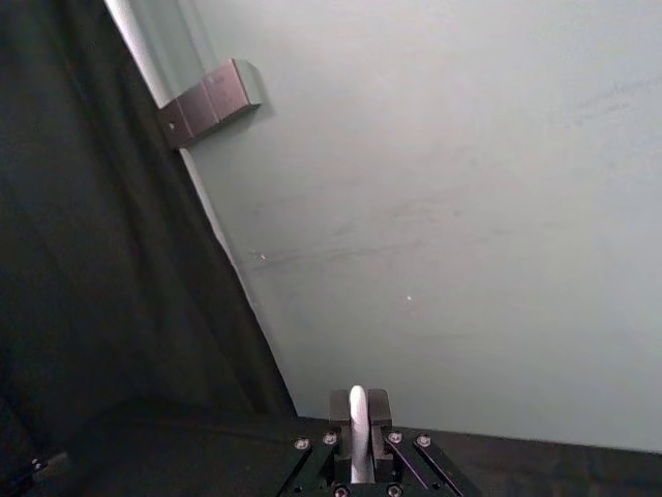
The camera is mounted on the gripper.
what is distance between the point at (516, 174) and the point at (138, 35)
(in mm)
Roughly 835 millimetres in a straight line.
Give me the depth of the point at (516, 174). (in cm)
About 61.4 centimetres from the camera.
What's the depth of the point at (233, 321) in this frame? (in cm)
It's about 97.9 centimetres away.
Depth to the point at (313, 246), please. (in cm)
It's roughly 85.8 centimetres from the lens.
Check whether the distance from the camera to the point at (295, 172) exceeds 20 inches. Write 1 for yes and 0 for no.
1
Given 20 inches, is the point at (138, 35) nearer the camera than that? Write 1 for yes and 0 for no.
0
